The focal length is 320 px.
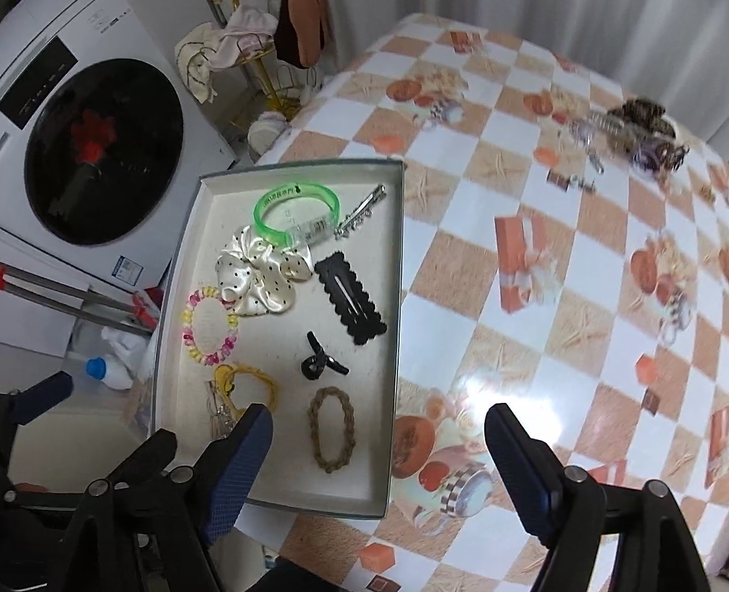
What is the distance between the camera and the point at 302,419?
0.794 feet

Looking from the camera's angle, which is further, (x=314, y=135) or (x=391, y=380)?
(x=314, y=135)

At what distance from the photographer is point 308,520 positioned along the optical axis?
219 mm

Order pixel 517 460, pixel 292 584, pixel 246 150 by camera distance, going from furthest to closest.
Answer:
pixel 246 150
pixel 292 584
pixel 517 460

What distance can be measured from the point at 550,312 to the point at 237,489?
0.264 meters

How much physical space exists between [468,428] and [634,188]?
343 millimetres

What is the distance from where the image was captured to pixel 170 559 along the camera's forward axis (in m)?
0.041

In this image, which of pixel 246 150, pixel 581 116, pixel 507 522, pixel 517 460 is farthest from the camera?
pixel 246 150

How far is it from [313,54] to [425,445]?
853 millimetres

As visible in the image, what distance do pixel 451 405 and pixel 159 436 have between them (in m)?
0.204

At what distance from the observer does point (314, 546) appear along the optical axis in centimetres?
21.0

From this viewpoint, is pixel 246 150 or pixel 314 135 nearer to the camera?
pixel 314 135

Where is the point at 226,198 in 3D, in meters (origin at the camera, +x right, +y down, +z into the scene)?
(-0.149, -0.107, 0.316)

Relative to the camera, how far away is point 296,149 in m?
0.328

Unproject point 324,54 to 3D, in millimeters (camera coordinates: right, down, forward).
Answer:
(-128, -747, 785)

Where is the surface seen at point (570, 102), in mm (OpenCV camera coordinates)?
(278, -278, 322)

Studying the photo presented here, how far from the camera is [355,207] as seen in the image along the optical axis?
0.292 metres

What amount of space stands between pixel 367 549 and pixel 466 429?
131mm

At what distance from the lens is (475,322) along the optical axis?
25.3cm

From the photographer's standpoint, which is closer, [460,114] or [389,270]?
[389,270]

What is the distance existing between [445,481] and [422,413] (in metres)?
0.059

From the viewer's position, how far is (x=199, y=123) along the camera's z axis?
80.2cm

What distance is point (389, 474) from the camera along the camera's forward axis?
0.643 feet
